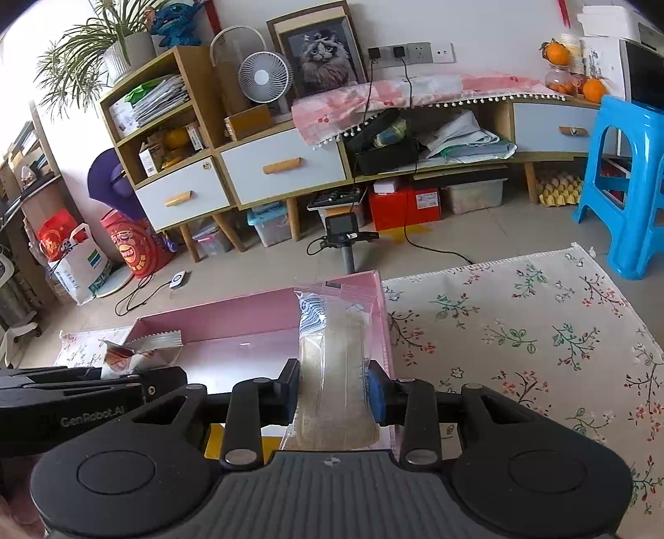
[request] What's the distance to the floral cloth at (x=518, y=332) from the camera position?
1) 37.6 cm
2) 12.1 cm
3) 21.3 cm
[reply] 3
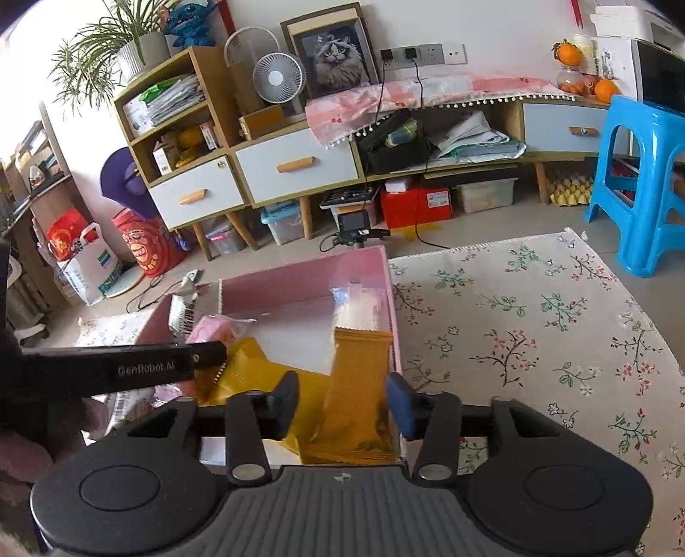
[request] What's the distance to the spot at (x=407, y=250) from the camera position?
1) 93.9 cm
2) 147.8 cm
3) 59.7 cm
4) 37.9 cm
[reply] 1
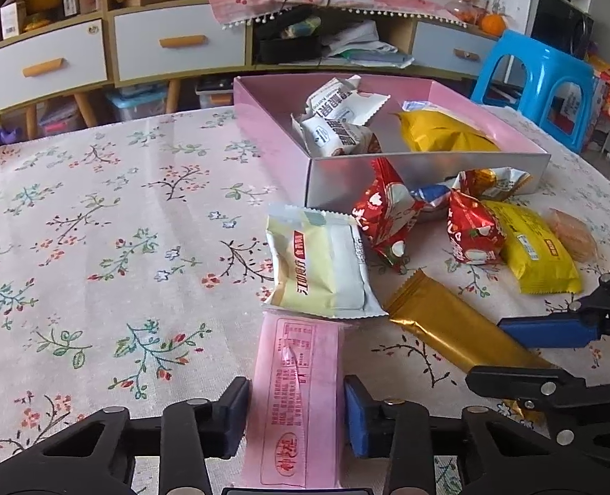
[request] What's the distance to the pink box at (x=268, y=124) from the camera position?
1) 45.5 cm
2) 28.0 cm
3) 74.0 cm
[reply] 2
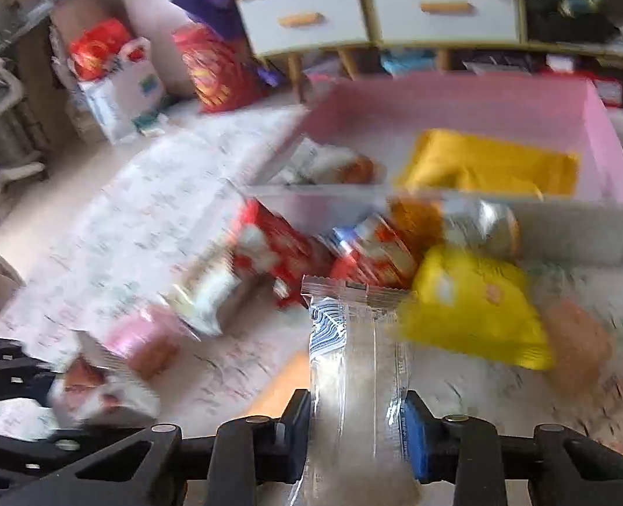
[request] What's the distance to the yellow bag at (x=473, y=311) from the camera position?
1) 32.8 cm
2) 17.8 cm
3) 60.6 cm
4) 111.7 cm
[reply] 2
